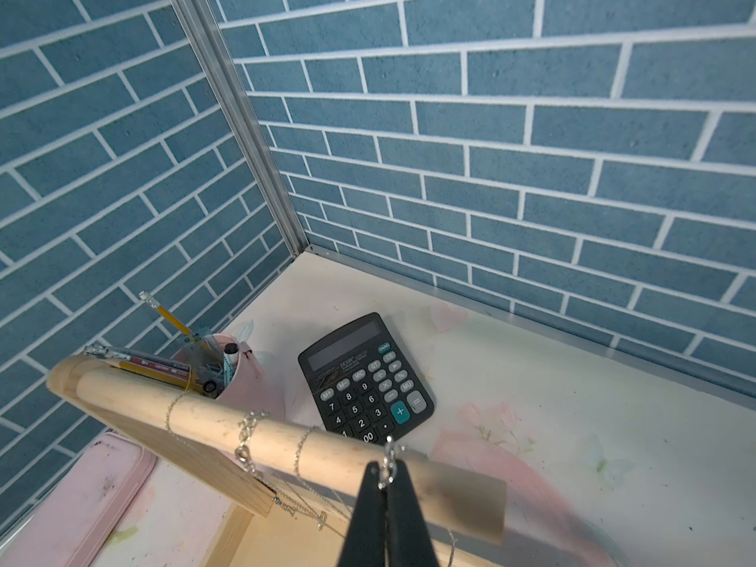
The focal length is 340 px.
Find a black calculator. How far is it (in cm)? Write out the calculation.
Location: (371, 397)
Edges: (320, 412), (408, 359)
Apparent span = √((408 − 320)² + (412 − 359)²) = 103 px
True span ≈ 12.0 cm
Depth = focal length × true span / apparent span = 340 × 12.0 / 103 = 39.6 cm
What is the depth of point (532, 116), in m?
0.31
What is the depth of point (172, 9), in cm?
43.7
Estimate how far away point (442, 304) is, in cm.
49.5
